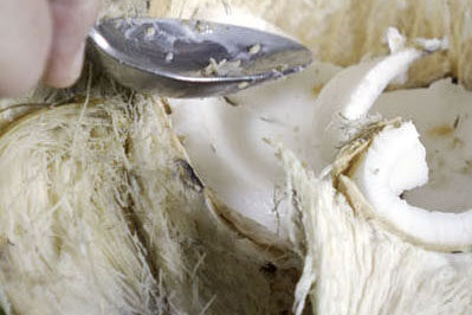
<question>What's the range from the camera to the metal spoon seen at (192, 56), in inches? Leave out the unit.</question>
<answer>20</answer>
